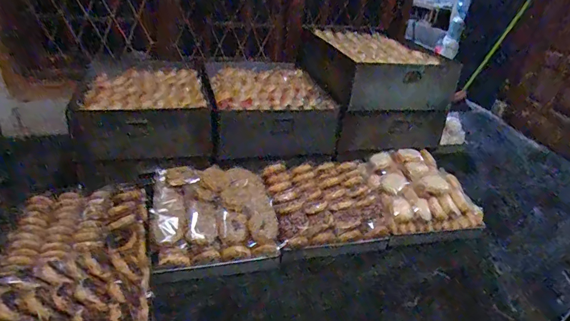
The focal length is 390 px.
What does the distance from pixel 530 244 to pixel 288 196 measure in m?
1.13

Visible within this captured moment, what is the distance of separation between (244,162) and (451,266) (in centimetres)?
87.5

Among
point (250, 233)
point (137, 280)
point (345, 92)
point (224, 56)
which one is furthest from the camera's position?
point (224, 56)

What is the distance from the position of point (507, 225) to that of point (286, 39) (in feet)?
4.43

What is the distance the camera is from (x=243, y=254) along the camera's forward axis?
49.36 inches

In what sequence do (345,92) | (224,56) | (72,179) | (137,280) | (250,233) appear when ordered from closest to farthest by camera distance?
(137,280), (250,233), (72,179), (345,92), (224,56)

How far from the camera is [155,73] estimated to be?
196.9 cm

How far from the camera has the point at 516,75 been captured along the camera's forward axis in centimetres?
250.0

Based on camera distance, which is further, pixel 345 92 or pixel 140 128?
pixel 345 92

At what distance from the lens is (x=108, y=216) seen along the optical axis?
1334 millimetres

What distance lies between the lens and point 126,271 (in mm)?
1059

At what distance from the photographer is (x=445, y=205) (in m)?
1.46

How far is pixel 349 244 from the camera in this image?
1.36 meters

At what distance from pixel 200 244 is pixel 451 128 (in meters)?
1.65

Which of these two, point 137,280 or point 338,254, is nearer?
point 137,280

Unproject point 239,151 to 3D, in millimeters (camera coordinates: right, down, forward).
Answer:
(-184, -35, 1591)

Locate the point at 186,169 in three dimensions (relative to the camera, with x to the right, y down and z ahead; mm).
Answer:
(-362, 32, 1440)

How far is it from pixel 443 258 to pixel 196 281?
2.936 feet

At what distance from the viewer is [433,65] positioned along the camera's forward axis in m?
1.68

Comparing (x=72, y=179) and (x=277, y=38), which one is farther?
(x=277, y=38)

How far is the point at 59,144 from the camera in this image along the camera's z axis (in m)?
1.32

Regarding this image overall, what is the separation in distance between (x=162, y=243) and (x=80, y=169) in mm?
541

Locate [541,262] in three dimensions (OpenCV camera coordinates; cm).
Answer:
(104.9, 41.8, 160.3)
